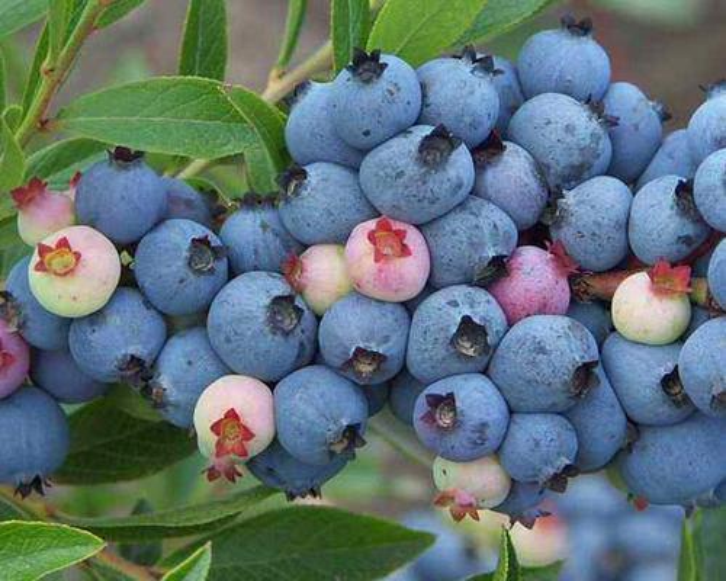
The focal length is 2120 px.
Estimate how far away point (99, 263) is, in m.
0.29
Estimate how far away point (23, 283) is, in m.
0.30
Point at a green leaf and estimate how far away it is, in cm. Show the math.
Pixel: (174, 519)
Endpoints: (64, 522), (275, 493)
Size in the image = √((275 - 64)² + (522 - 493)²) = 213 px
True size ≈ 3.3 cm
Depth = focal length × true size / size in the image = 2120 × 3.3 / 213 = 32.8 cm
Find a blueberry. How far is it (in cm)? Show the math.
Pixel: (417, 175)
Endpoints: (363, 189), (471, 160)
Size in the image = √((471 - 363)² + (189 - 160)²) = 112 px
True size ≈ 1.5 cm
Depth = focal length × true size / size in the image = 2120 × 1.5 / 112 = 28.4 cm
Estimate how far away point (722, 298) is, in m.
0.28
